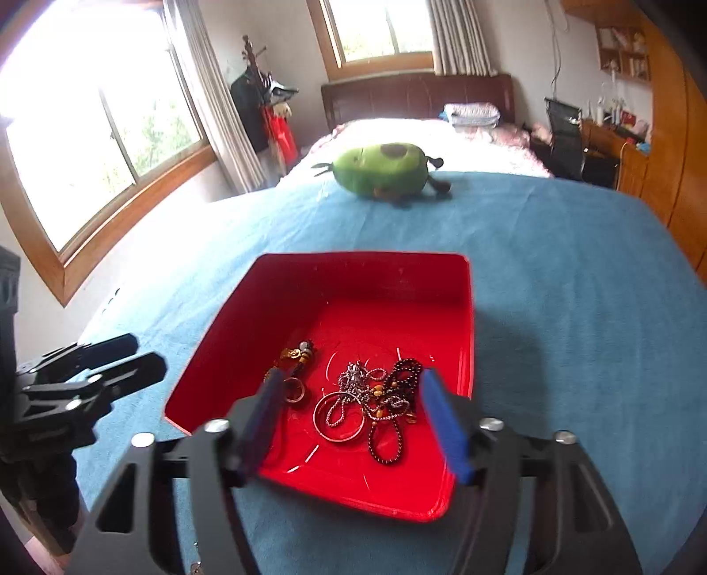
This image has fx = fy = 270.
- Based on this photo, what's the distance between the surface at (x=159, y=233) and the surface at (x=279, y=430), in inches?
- 62.8 in
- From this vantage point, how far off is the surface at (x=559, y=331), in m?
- 0.231 m
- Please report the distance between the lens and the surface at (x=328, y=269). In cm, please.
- 31.5 cm
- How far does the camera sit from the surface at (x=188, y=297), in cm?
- 42.4 cm
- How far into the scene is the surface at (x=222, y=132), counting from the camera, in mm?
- 1496 mm
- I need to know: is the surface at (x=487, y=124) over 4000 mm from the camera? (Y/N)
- N
